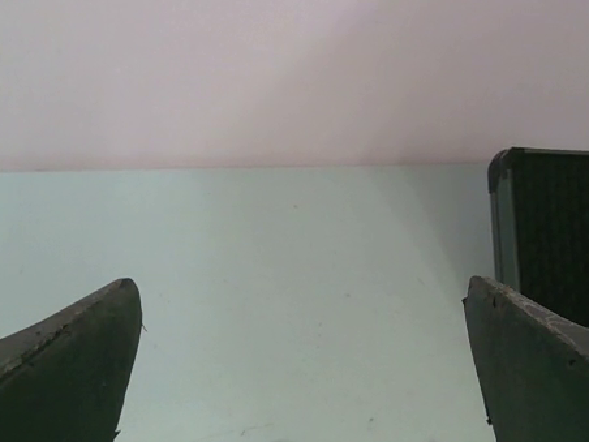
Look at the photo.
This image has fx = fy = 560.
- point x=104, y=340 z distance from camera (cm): 12.3
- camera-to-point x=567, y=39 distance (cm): 80.5
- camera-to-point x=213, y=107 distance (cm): 74.1
